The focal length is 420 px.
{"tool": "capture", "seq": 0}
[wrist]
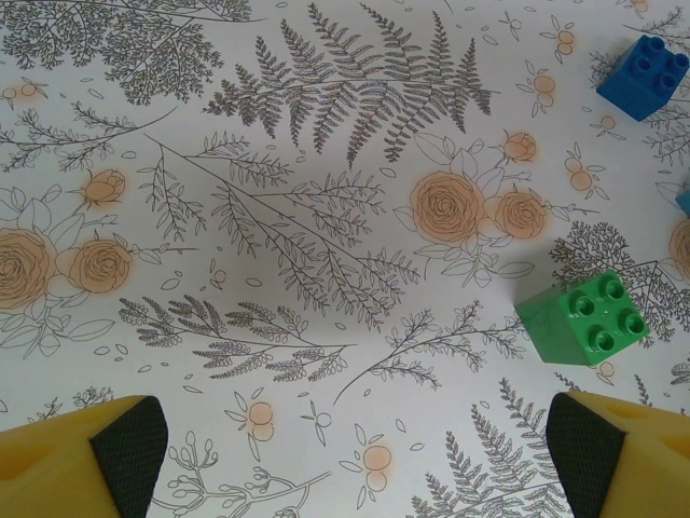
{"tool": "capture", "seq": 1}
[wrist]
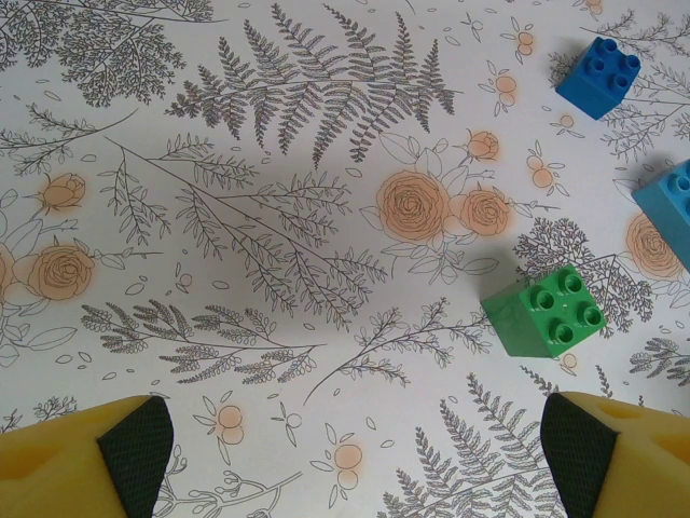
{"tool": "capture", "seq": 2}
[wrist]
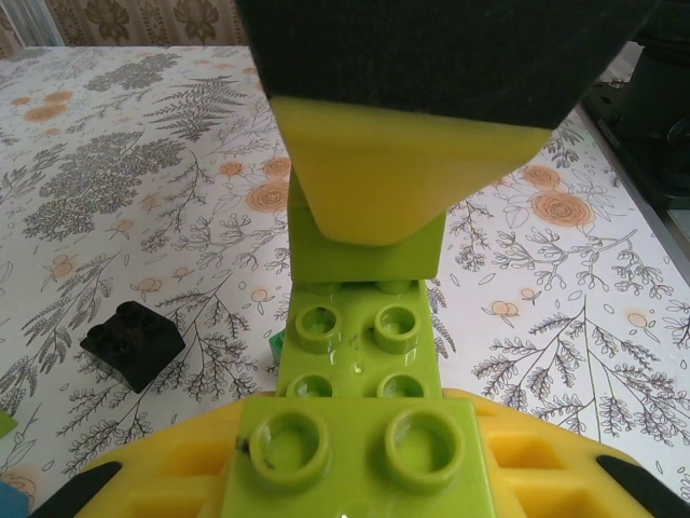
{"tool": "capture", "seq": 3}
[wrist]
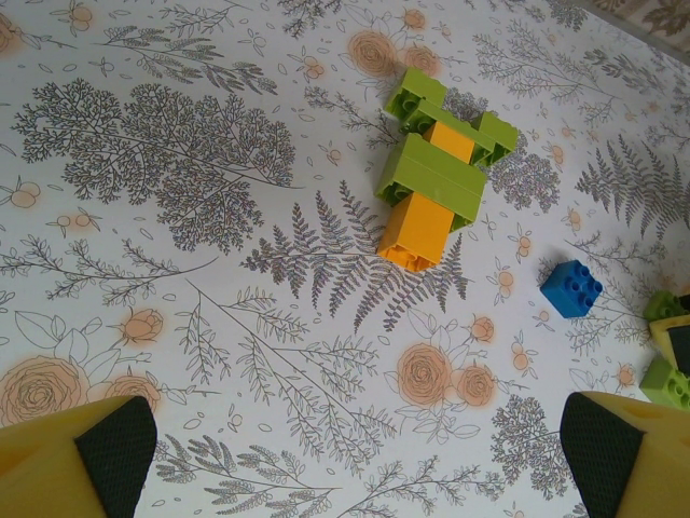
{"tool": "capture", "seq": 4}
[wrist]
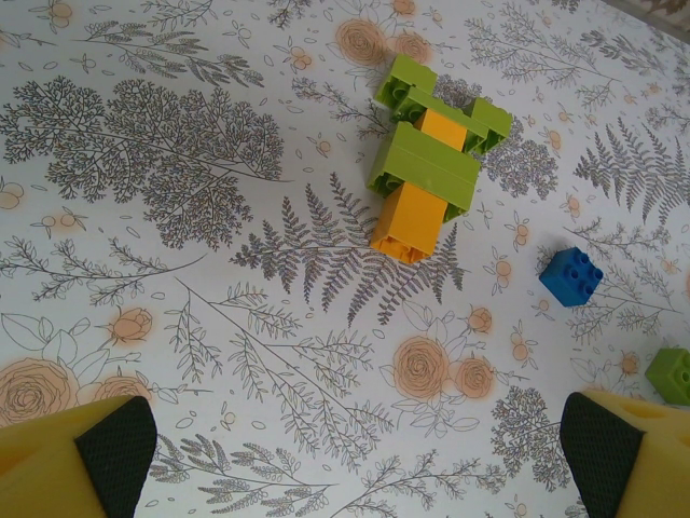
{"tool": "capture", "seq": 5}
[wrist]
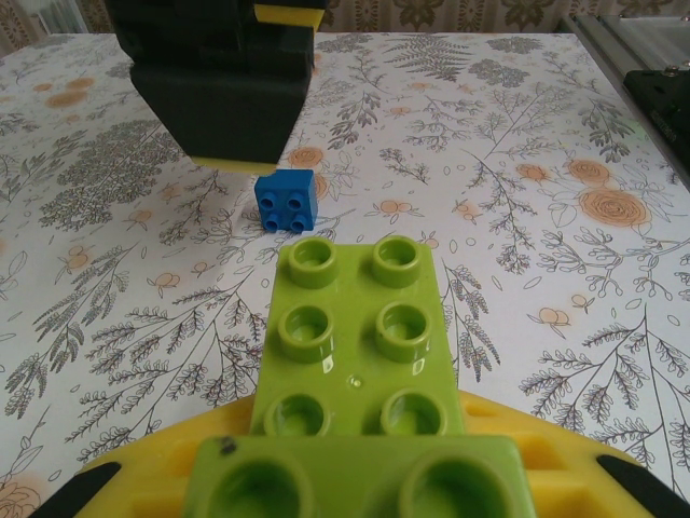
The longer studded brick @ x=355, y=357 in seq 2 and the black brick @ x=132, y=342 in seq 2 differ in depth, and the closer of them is the longer studded brick.
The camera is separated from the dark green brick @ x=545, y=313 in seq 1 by 7 in.
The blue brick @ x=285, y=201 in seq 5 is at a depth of 9 in.
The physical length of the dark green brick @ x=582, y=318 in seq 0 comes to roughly 2 in.
